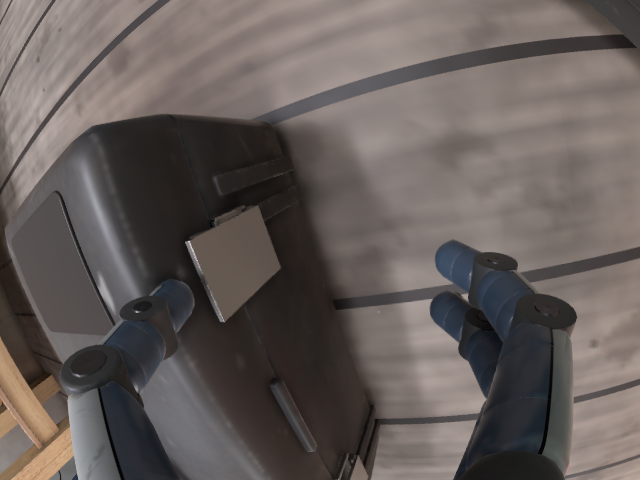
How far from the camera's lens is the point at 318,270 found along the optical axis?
282 mm

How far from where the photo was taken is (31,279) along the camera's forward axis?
6.59 inches

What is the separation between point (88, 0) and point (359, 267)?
0.505 meters

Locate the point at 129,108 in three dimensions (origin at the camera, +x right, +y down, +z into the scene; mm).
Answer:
(-221, -153, 308)

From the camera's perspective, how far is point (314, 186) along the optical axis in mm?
269

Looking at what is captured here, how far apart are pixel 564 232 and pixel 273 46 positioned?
28.7cm

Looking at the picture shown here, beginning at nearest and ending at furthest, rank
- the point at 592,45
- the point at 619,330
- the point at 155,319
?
the point at 155,319 → the point at 592,45 → the point at 619,330

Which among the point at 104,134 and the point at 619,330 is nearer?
the point at 104,134

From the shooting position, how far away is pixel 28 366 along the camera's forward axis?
83.0 cm

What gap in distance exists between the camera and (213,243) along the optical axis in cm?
14.2

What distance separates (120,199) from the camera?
11.6 centimetres

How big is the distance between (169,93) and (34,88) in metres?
0.384

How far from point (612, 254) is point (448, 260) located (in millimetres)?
221

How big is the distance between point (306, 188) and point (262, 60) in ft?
0.393

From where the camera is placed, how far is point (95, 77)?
0.312 meters

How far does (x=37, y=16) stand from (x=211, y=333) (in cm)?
66.7

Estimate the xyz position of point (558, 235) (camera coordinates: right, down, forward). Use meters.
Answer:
(0.194, -0.004, 0.212)

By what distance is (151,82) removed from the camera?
0.287 metres

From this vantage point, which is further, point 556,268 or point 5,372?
point 5,372

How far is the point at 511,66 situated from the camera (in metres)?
0.185

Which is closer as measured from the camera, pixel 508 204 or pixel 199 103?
pixel 508 204

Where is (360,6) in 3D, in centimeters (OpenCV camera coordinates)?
(3.2, -18.2, 20.4)

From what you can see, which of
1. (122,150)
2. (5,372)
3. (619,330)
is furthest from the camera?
(5,372)
